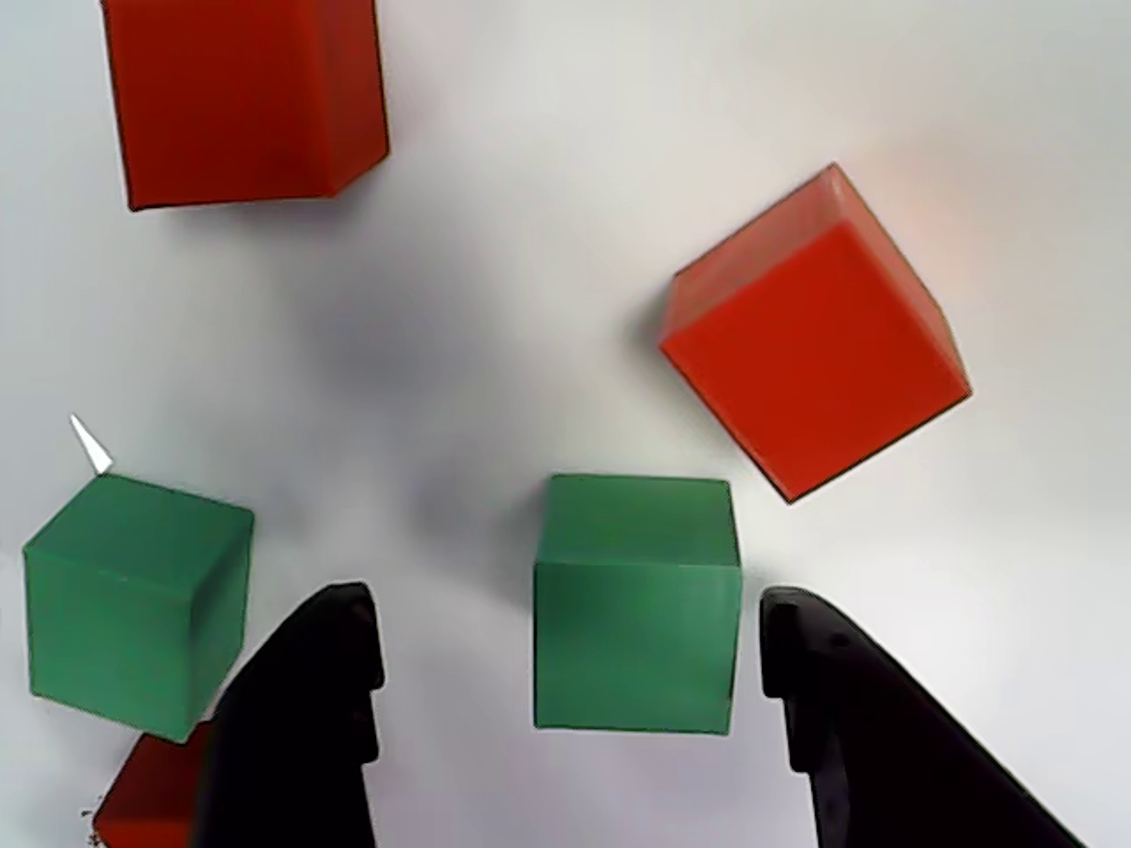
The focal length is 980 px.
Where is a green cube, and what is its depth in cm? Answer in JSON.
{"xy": [638, 573], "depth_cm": 9.2}
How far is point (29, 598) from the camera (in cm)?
8.7
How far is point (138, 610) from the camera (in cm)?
8.9
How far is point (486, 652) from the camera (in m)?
0.114
